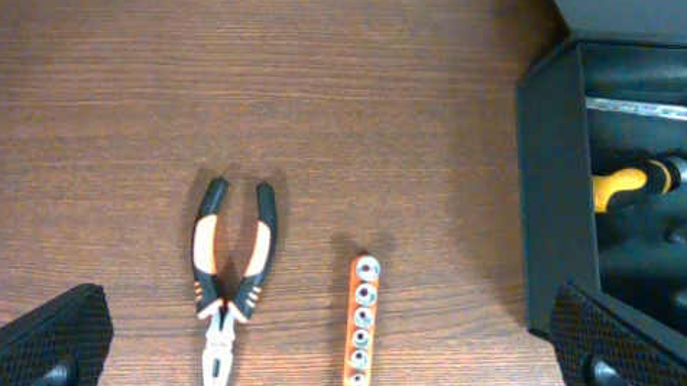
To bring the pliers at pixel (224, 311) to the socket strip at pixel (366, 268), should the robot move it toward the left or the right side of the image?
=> right
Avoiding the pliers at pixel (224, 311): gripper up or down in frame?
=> up
